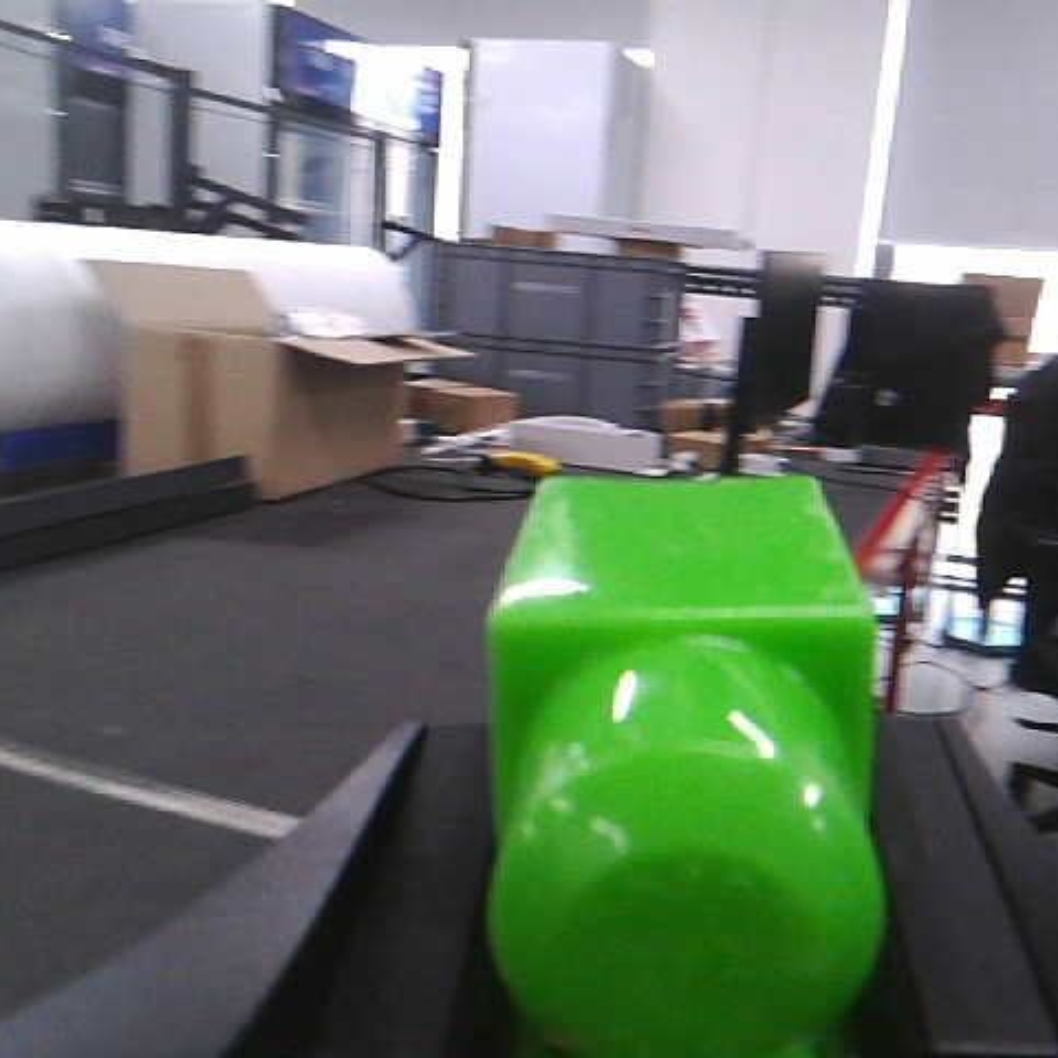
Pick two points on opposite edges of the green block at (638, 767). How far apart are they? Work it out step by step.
True size: about 3.2 cm
Endpoints: (494, 767), (873, 767)
Size in the image = 873 - 494 = 379 px
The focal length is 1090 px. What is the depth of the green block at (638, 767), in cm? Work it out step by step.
Distance from the camera = focal length * true size / size in the image = 1090 * 3.2 / 379 = 9.2 cm
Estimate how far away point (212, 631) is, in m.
1.097
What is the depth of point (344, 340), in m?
1.784
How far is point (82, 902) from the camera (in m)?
0.647
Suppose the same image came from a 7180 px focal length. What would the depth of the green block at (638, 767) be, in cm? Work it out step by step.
Distance from the camera = focal length * true size / size in the image = 7180 * 3.2 / 379 = 60.6 cm
